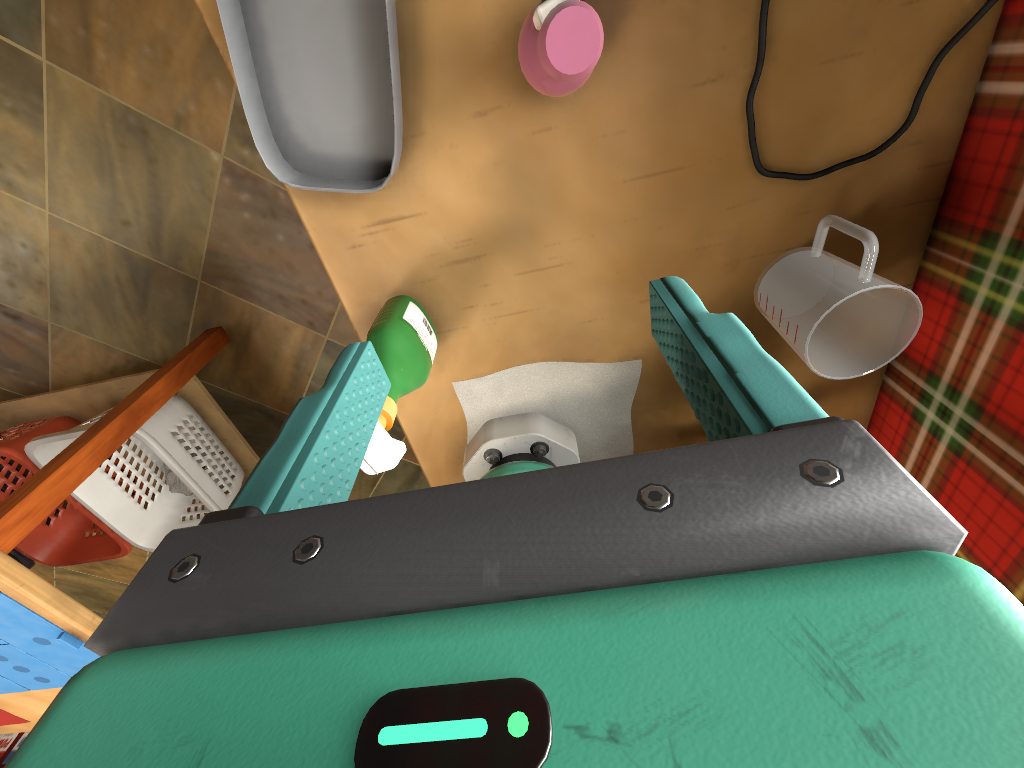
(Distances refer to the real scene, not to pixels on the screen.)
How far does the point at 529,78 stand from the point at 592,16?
104 mm

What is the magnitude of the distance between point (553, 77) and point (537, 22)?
3.3 cm

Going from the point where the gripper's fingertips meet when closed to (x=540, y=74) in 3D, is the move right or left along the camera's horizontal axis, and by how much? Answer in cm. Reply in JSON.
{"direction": "right", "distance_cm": 2.3}

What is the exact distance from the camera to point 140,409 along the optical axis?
119.4 centimetres

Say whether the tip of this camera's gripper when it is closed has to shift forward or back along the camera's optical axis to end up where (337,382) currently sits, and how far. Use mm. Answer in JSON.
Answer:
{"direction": "back", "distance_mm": 20}

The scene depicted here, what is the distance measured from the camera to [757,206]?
456 mm

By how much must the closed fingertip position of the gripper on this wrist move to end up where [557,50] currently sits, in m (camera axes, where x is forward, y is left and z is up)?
(0.125, -0.029, 0.194)

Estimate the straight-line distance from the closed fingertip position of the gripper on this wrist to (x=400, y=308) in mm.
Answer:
354

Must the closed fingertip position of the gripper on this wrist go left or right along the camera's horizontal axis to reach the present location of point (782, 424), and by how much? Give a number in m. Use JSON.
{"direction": "right", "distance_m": 0.049}

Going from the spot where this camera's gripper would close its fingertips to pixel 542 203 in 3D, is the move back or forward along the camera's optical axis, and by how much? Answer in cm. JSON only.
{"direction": "forward", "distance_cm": 30.2}

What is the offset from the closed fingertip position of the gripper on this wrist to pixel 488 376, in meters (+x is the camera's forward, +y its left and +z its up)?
(0.424, 0.030, -0.007)

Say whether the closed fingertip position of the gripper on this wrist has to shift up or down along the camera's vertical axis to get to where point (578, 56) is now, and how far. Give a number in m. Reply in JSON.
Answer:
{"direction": "up", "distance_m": 0.192}

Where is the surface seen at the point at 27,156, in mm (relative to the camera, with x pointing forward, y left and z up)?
(1231, 1358, 637)

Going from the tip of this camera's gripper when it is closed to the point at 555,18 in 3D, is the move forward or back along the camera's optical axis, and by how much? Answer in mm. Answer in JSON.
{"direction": "forward", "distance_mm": 116}

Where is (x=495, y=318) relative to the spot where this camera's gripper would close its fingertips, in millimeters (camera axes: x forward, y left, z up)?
(377, 19, 62)

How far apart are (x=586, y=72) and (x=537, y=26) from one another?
0.180 feet

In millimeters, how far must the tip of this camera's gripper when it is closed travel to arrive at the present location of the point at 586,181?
353

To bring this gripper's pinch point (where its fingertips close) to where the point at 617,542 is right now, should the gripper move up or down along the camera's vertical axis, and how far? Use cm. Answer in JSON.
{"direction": "down", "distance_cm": 3.6}

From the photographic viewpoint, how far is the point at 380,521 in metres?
0.066

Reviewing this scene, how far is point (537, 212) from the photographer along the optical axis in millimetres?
459
